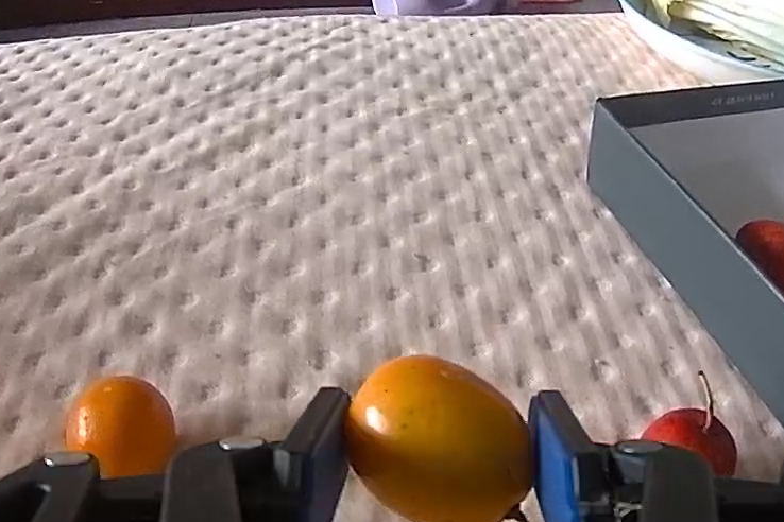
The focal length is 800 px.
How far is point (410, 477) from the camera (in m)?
0.13
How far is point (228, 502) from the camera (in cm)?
8.6
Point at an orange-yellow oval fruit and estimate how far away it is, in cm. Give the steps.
Position in the image: (438, 445)
Opposite edges: (353, 395), (526, 497)
Apparent size = sqrt((526 - 353)^2 + (497 - 395)^2) = 201 px
True size ≈ 3.5 cm
Distance from the camera = focal length * true size / apparent size = 800 * 3.5 / 201 = 13.9 cm
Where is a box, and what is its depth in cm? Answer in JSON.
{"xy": [687, 216], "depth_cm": 27.2}
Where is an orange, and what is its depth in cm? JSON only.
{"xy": [121, 423], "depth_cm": 20.0}
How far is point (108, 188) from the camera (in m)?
0.33
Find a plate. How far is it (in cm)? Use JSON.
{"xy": [677, 44], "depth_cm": 42.0}
